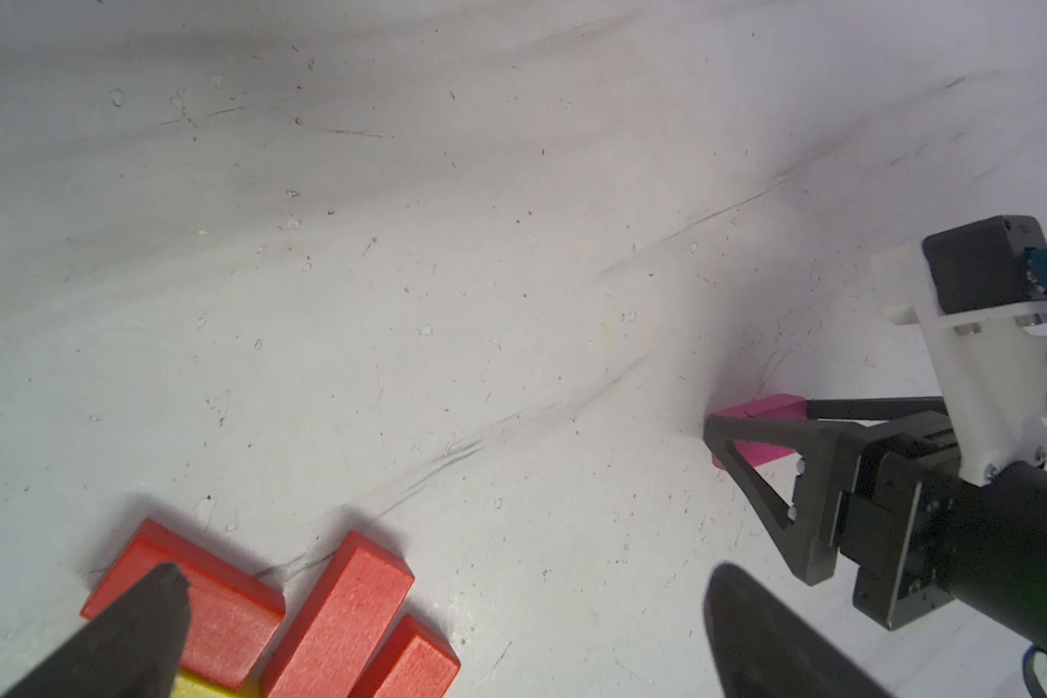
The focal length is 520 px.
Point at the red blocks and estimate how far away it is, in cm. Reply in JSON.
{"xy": [342, 621], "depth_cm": 19.9}
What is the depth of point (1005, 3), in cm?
40.2
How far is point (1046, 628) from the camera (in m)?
0.175
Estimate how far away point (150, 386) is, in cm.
18.7
